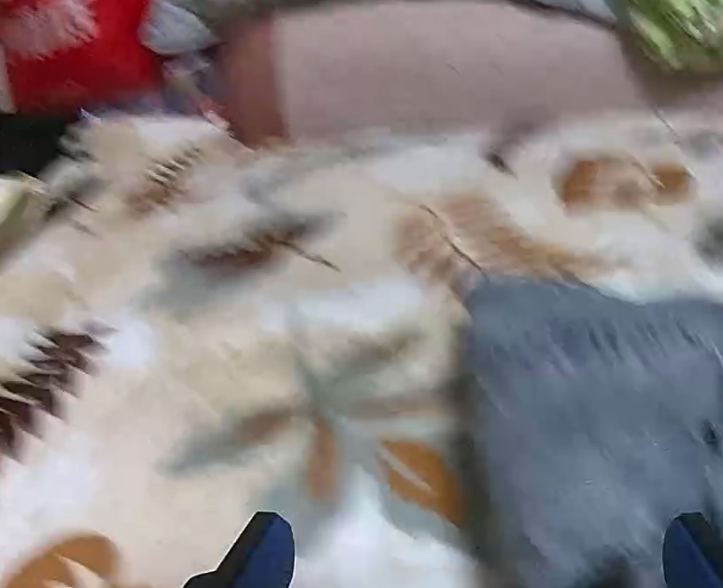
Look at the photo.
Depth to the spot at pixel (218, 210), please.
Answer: From where the picture was taken, the spot at pixel (218, 210) is about 48.4 centimeters away.
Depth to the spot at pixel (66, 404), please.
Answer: From where the picture was taken, the spot at pixel (66, 404) is about 28.4 centimeters away.
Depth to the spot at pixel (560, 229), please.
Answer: From where the picture was taken, the spot at pixel (560, 229) is about 36.7 centimeters away.
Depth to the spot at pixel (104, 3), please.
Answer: From where the picture was taken, the spot at pixel (104, 3) is about 56.8 centimeters away.
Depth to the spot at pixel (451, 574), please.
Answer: From where the picture was taken, the spot at pixel (451, 574) is about 17.1 centimeters away.
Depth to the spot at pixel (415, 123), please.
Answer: From where the picture was taken, the spot at pixel (415, 123) is about 63.9 centimeters away.
